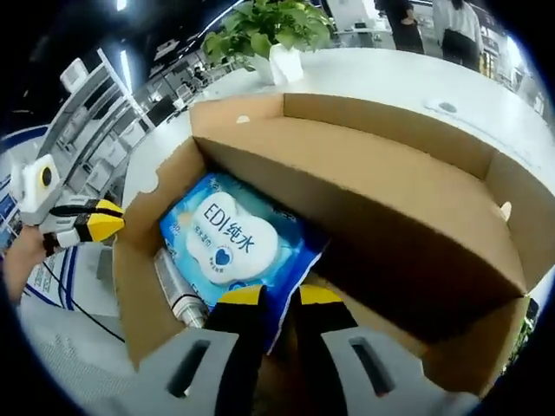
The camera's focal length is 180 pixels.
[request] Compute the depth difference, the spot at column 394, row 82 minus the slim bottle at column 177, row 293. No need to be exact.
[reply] 13cm behind.
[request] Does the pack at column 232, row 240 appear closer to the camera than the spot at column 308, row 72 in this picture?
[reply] Yes.
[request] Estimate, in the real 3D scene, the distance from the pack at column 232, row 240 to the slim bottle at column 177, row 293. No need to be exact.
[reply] Around 8cm.
